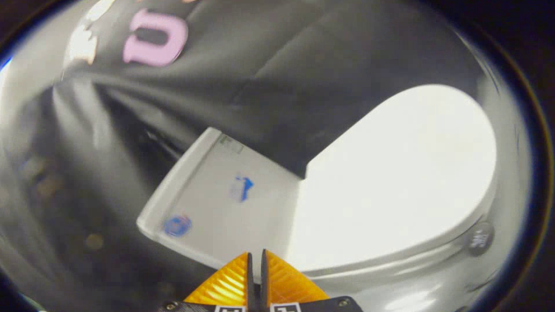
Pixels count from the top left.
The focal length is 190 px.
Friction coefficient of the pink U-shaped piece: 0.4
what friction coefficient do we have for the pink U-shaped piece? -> The pink U-shaped piece has a friction coefficient of 0.4.
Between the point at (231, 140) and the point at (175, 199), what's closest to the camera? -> The point at (175, 199)
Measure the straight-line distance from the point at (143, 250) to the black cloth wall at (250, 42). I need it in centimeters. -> Approx. 89.8 centimeters
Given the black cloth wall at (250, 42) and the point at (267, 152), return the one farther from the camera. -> The point at (267, 152)
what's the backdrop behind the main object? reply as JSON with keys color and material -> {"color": "black", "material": "creased sheeting"}
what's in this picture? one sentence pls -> A fisheye view from a gripper with orange fingers, facing a white toilet that has blue marks on its tank, with dark sheeting around it and a pink U-shaped piece near the top.
